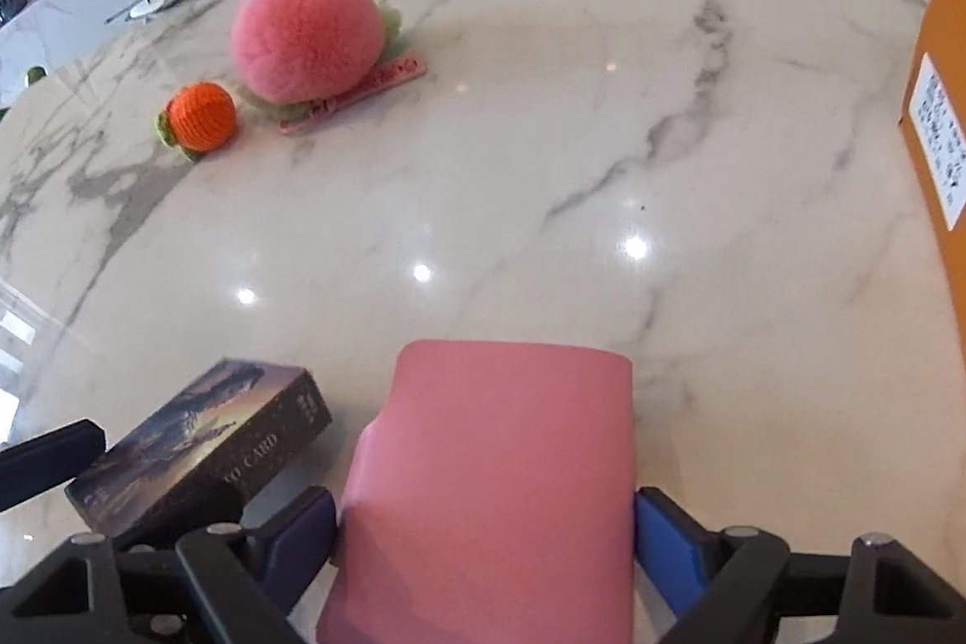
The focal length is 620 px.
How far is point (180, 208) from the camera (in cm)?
32.5
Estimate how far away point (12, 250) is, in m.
0.38
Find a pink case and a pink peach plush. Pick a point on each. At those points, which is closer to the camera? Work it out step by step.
Pink case: at (488, 495), depth ≈ 13.2 cm
Pink peach plush: at (309, 30), depth ≈ 27.0 cm
Depths: 13.2 < 27.0
Closer: pink case
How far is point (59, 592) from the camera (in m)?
0.07
